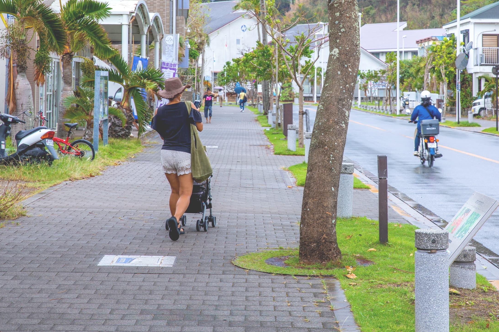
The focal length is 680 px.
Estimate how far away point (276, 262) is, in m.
6.766
